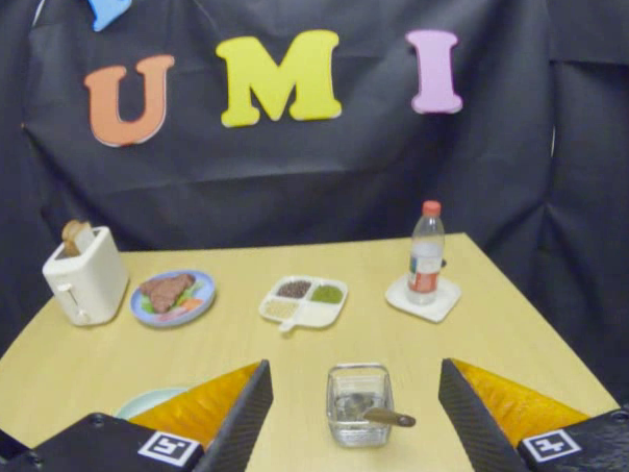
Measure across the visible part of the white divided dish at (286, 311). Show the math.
Real size ≈ 16.3 cm
Edge pixels: (260, 303), (344, 303)
Size in pixels = 344 - 260 = 84 px
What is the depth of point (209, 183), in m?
0.909
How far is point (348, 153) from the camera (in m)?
0.953
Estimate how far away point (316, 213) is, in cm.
100.9
